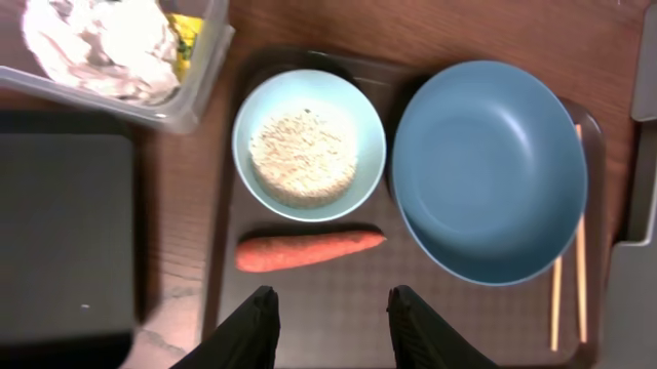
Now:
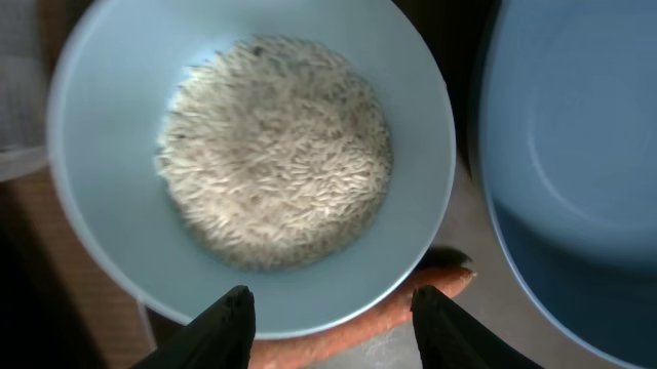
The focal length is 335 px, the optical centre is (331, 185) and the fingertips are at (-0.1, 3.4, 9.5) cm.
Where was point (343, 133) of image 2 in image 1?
[337, 153]
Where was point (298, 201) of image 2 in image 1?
[313, 176]
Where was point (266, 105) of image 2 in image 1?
[307, 132]
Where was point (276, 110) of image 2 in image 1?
[311, 135]
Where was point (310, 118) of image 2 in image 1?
[325, 142]
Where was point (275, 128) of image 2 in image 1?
[309, 143]
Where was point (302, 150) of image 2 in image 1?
[318, 154]
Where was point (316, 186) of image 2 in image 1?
[322, 171]
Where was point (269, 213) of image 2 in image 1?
[299, 177]
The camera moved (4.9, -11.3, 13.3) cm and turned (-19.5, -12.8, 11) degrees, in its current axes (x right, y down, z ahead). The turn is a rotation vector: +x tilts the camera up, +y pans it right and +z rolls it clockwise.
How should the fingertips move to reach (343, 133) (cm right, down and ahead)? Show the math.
Same point in image 1: (337, 153)
Lens distortion: small
With the camera's turn undone = (337, 153) rotated by (19.5, 12.8, -11) degrees = (399, 18)
Disparity in y = 18 - 133 = -115 px
Pixels from centre = 18 - 185 = -167 px
Depth = (focal length * move down - pixels from centre * move ahead) / disparity = (335 * (-11.3) - (-167) * 13.3) / (-115) = (-3785.5 - (-2221.1)) / (-115) = -1564.4 / (-115) = 13.6 cm
Right of the camera = (x - centre x) * depth / focal length = (343 - 331) * 13.6 / 335 = 0.5 cm
Down from the camera = (y - centre y) * depth / focal length = (133 - 185) * 13.6 / 335 = -2.1 cm
Offset = (right, down, depth) - fingertips = (0.5, -2.1, 13.6) - (-0.1, 3.4, 9.5) = (0.6, -5.5, 4.1) cm
Is that point where the fingertips would close? no
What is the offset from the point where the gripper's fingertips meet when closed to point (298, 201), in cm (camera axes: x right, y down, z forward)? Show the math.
Same point in image 1: (313, 176)
Lens distortion: small
With the camera's turn undone = (313, 176) rotated by (19.5, 12.8, -11) degrees = (377, 52)
Disparity in y = 52 - 201 = -149 px
Pixels from centre = 52 - 185 = -133 px
Depth = (focal length * move down - pixels from centre * move ahead) / disparity = (335 * (-11.3) - (-133) * 13.3) / (-149) = (-3785.5 - (-1768.9)) / (-149) = -2016.6 / (-149) = 13.5 cm
Right of the camera = (x - centre x) * depth / focal length = (298 - 331) * 13.5 / 335 = -1.3 cm
Down from the camera = (y - centre y) * depth / focal length = (201 - 185) * 13.5 / 335 = 0.6 cm
Offset = (right, down, depth) - fingertips = (-1.3, 0.6, 13.5) - (-0.1, 3.4, 9.5) = (-1.2, -2.8, 4.0) cm
Is that point where the fingertips would close? no
